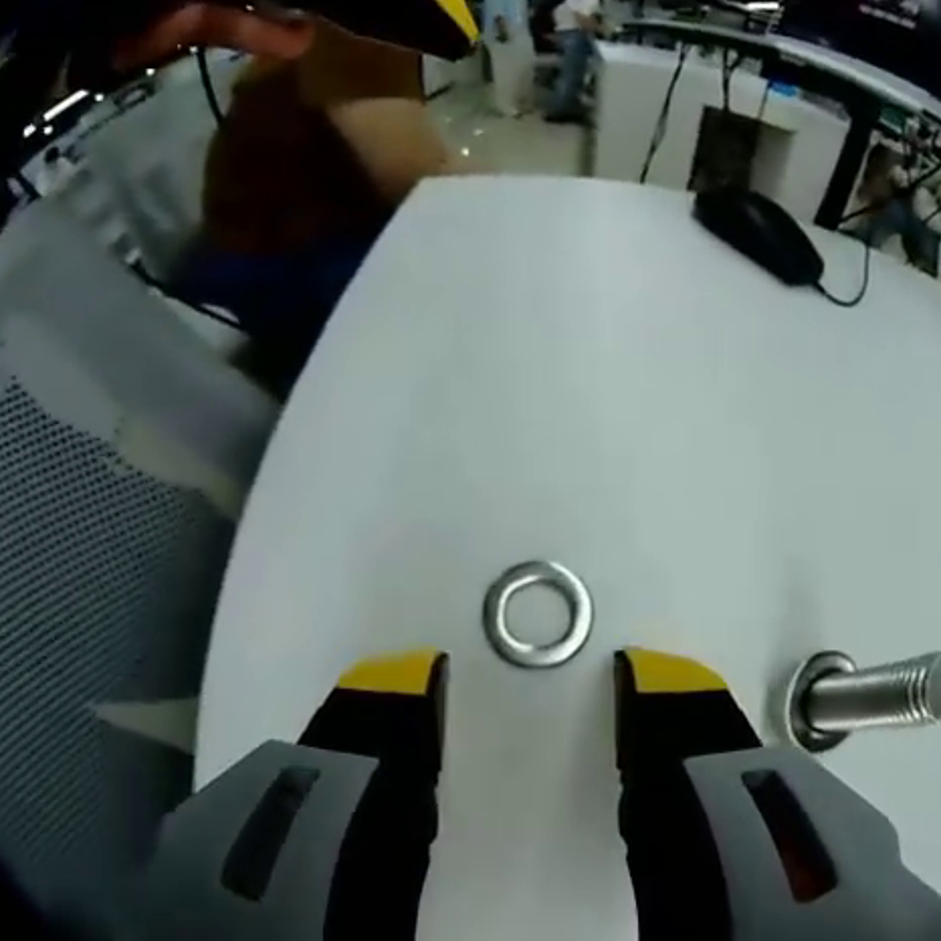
The width across the small washer at [538, 572] works out to 1.4 in.
From the viewpoint of this photo, the silver threaded steel bolt at [839, 699] is 3.4 in away.
The depth of the small washer at [538, 572] is 5.5 in.
